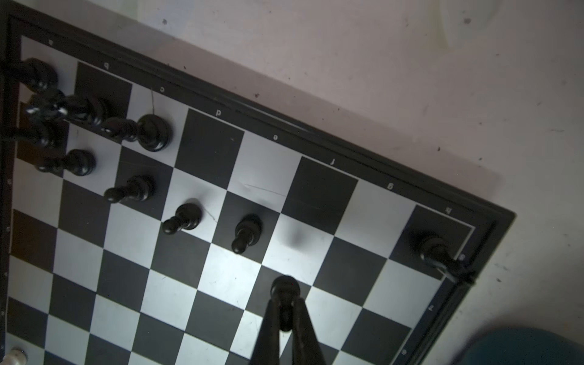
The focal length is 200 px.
1. What depth does the camera see the spot at pixel column 102, row 53 at in m? Format: JSON
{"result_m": 0.118}
2. What depth does the camera see the black pawn near column 284, row 289 at in m? Format: JSON
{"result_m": 0.101}
3. What depth does the camera see the spot at pixel column 328, row 219 at in m? Format: JSON
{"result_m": 0.125}
